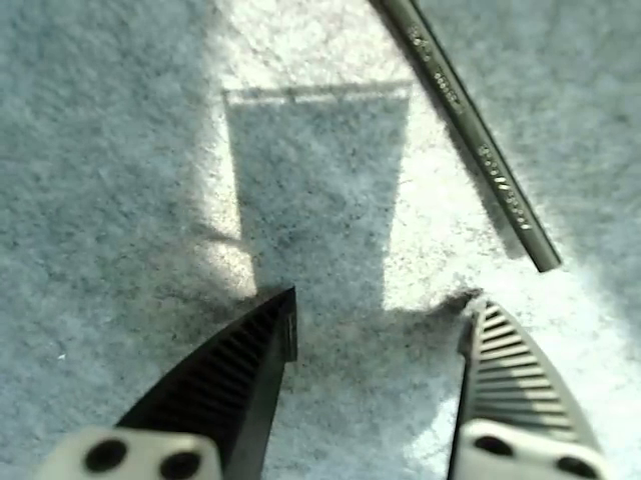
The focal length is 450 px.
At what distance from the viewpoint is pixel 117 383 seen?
6.57 inches

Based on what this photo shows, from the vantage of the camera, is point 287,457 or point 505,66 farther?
point 287,457

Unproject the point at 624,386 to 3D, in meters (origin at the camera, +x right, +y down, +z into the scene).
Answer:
(0.088, 0.042, 0.131)

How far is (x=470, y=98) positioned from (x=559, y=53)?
0.65 inches

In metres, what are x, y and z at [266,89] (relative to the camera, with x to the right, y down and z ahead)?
(-0.011, -0.031, 0.092)

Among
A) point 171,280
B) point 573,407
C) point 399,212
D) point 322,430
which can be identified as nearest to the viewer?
point 573,407

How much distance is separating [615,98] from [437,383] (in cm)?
9.3

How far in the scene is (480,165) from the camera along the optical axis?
0.297ft

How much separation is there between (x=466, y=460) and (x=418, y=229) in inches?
2.07

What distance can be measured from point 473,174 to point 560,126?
1.8 centimetres

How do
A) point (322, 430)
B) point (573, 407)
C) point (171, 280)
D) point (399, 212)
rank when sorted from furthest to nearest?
1. point (322, 430)
2. point (171, 280)
3. point (399, 212)
4. point (573, 407)

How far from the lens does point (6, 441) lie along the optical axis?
8.10 inches

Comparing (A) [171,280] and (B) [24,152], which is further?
(A) [171,280]

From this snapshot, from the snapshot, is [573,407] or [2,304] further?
[2,304]

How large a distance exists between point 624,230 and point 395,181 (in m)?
0.052

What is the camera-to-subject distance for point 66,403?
18.1 centimetres

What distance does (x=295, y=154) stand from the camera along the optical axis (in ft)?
0.329

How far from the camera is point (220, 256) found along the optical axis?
0.122 m

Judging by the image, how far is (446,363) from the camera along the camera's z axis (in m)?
0.135

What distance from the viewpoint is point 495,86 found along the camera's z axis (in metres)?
0.086

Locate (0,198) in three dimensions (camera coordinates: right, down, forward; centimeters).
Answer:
(-8.5, -1.1, 12.0)

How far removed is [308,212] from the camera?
0.109 metres

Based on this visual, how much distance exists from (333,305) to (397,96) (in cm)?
6.1
